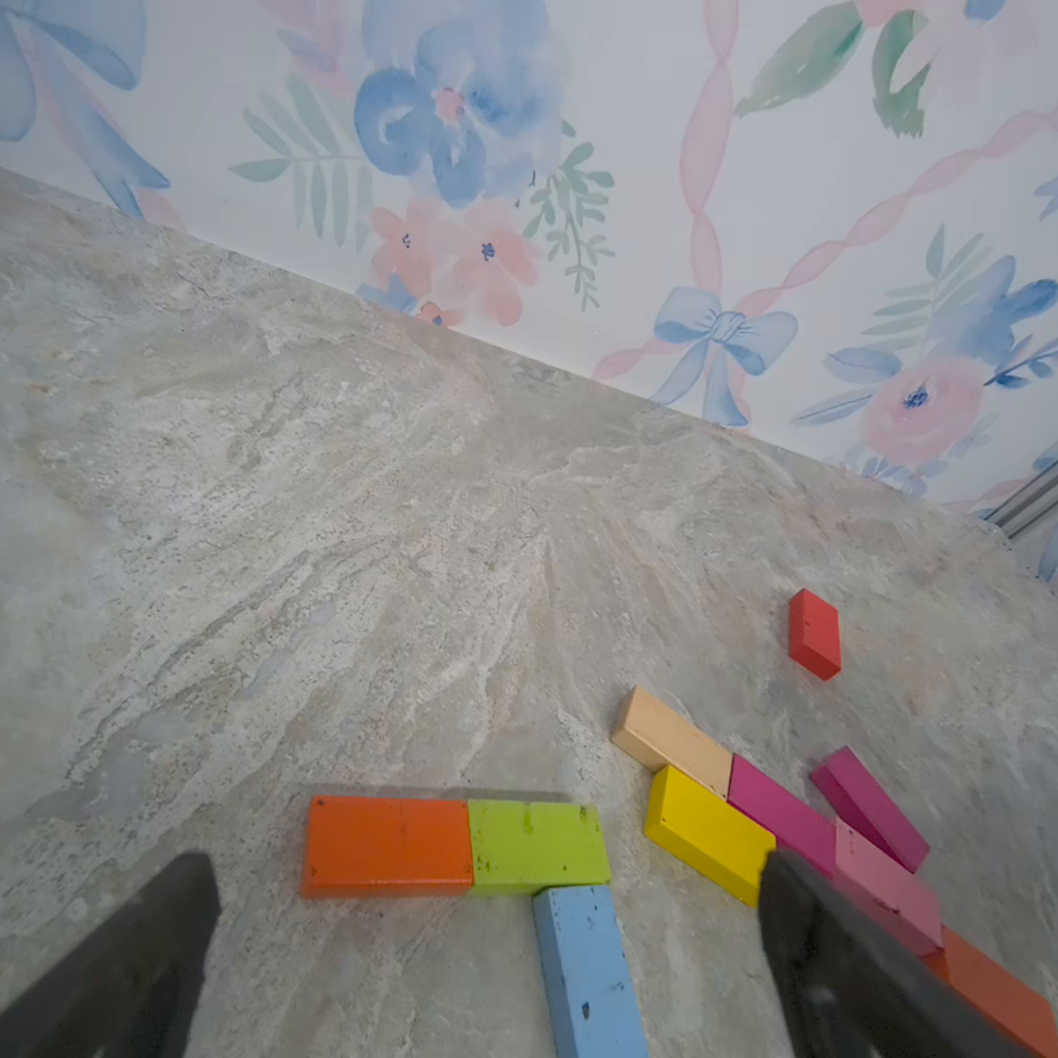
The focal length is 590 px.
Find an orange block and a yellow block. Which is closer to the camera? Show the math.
Orange block: at (388, 846), depth ~ 21.0 cm
Yellow block: at (693, 824), depth ~ 26.2 cm
Depths: 21.0 < 26.2
Answer: orange block
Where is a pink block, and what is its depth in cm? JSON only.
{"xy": [864, 806], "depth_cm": 31.1}
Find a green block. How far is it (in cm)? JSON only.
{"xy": [534, 843], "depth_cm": 23.0}
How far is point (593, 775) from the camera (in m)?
0.28
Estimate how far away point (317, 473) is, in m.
0.33
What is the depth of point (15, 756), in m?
0.20
